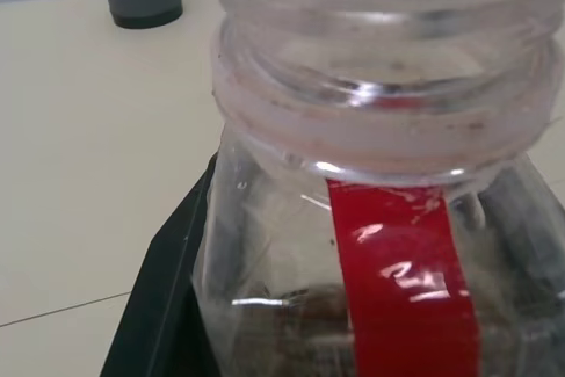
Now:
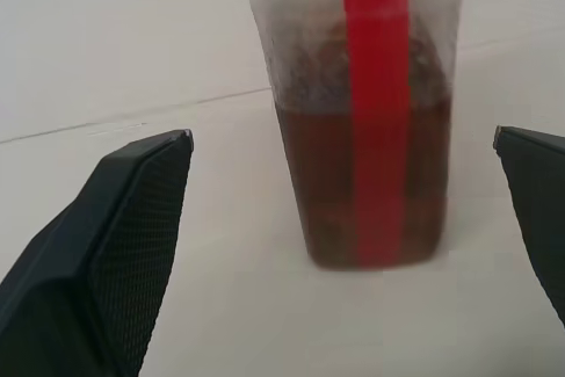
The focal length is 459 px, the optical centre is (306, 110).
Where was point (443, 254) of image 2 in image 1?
out of view
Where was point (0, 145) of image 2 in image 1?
out of view
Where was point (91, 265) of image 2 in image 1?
on the gripper
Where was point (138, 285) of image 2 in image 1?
on the gripper
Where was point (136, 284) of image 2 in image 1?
on the gripper
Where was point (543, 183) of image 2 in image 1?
on the gripper
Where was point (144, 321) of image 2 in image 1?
on the gripper
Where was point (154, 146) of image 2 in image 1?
on the gripper
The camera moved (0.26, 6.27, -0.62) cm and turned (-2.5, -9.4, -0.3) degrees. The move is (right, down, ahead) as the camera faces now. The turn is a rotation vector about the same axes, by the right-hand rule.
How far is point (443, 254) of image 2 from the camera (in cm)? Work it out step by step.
In image 1: out of view, so can't triangulate
Estimated depth ≈ 14.5 cm
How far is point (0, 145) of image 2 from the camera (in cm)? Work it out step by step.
In image 1: out of view, so can't triangulate
Estimated depth ≈ 23.4 cm
